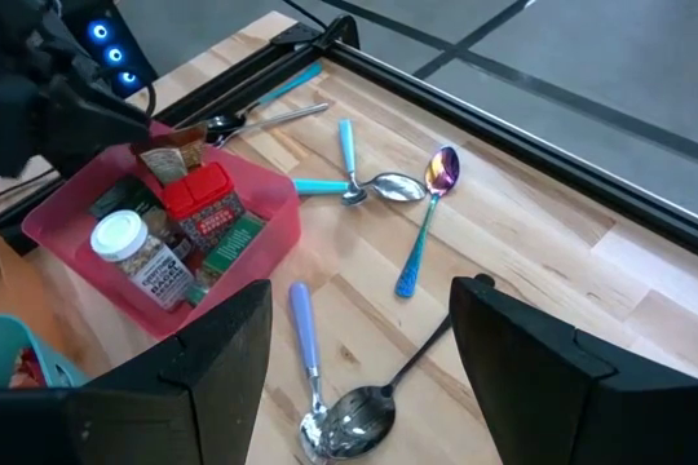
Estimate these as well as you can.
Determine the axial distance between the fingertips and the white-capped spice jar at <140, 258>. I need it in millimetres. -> 229
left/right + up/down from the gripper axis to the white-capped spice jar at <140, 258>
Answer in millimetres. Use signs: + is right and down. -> -171, 93
